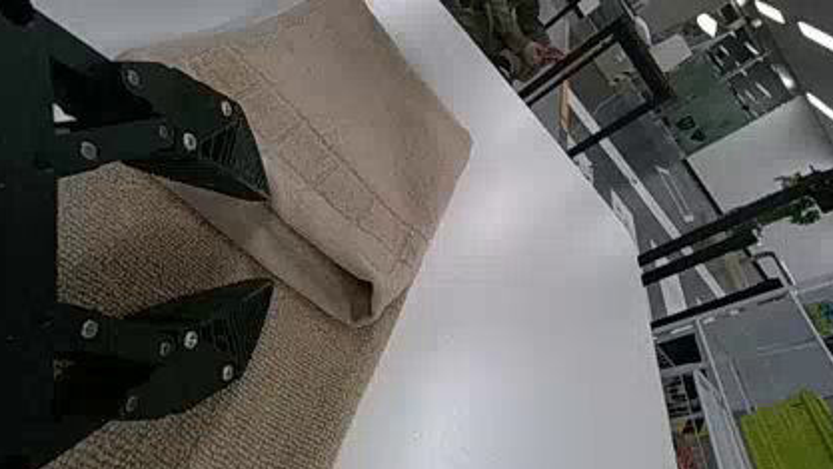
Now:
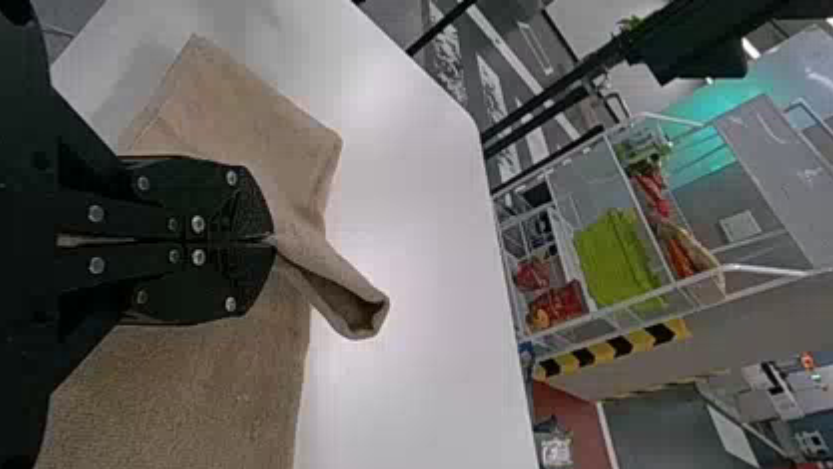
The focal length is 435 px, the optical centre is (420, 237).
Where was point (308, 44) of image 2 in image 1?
[439, 88]
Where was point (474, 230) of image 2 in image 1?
[634, 382]
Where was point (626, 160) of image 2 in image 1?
[826, 329]
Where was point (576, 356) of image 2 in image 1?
out of view
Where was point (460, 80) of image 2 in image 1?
hidden
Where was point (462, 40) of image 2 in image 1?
[597, 175]
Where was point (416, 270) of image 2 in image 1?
[545, 434]
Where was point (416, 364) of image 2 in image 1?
out of view
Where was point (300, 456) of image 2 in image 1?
out of view
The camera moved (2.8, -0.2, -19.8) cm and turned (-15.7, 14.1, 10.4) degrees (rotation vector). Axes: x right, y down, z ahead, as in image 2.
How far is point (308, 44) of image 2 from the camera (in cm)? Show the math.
In image 1: (439, 88)
Lens distortion: small
Corrected for the turn = (439, 88) rotated by (15.7, -14.1, -10.4) degrees = (280, -61)
Parallax in y = -61 - 44 = -105 px
Pixels from centre = -61 - 237 = -298 px
Depth = (focal length * move down - pixels from centre * move ahead) / parallax = (435 * (-0.2) - (-298) * (-19.8)) / (-105) = (-87 - 5900.4) / (-105) = -5987.4 / (-105) = 57.0 cm
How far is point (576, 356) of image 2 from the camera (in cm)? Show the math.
In image 1: out of view, so can't triangulate
Depth by eye ~ 221.5 cm
